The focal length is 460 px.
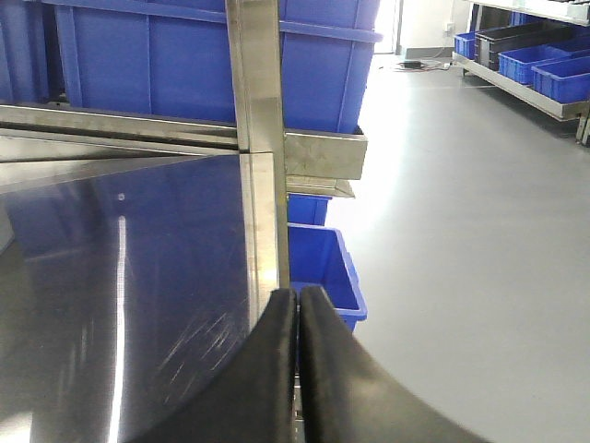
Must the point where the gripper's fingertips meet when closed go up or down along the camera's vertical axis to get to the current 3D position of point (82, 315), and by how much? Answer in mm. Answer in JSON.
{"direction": "down", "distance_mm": 50}

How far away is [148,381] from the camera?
287 mm

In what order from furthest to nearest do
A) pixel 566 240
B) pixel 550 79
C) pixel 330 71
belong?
1. pixel 550 79
2. pixel 566 240
3. pixel 330 71

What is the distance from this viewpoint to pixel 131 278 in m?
0.382

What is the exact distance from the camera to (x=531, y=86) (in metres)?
3.099

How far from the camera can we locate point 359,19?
65.3cm

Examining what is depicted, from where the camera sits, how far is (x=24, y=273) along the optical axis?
1.273 ft

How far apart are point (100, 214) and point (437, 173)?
218.7 cm

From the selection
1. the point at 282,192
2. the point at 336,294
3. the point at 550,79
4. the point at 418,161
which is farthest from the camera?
the point at 550,79

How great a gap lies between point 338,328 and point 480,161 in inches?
105.79

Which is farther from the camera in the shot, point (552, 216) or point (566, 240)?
point (552, 216)

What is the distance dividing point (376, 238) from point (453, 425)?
1.832 meters

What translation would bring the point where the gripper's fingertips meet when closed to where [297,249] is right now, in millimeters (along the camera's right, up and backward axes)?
(6, -90, -1160)

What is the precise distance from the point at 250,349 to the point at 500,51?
402.0cm

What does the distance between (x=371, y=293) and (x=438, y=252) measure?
381 mm

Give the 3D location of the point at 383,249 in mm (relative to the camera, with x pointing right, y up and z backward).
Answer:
(345, -167, -1796)

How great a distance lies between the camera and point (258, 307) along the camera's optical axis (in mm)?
347

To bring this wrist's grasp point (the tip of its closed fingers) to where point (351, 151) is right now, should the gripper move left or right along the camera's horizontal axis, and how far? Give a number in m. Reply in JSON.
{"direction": "right", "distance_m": 0.086}

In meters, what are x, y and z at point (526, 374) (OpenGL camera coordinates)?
(0.622, -0.450, -1.238)

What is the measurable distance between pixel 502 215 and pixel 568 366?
87.4 centimetres

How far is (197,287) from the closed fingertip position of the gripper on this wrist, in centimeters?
26.5

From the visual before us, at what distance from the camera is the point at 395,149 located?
276.0 centimetres

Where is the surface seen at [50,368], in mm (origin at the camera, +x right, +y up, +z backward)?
(-158, -104, -296)

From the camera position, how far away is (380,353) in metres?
1.307

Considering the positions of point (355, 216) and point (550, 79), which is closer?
point (355, 216)

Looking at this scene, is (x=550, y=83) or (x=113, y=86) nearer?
(x=113, y=86)

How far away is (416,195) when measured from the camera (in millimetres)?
2211
